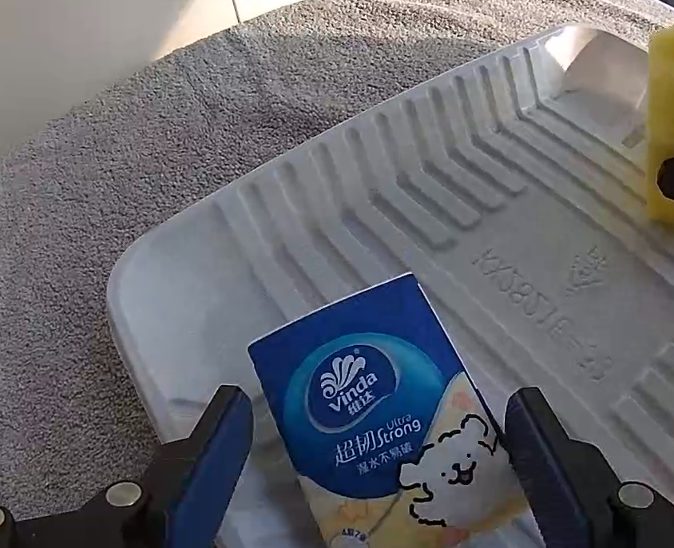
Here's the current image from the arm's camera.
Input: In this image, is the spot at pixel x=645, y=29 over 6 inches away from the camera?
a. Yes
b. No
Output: a.
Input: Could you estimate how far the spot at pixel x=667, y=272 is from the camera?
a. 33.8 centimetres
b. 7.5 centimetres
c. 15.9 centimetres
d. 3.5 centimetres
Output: c.
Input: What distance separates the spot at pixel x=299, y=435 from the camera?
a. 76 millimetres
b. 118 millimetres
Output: b.
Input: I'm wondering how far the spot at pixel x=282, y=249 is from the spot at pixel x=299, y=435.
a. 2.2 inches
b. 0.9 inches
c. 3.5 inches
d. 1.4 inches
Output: c.
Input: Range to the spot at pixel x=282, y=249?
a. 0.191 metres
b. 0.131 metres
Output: a.
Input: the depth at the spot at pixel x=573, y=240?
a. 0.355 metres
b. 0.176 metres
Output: b.
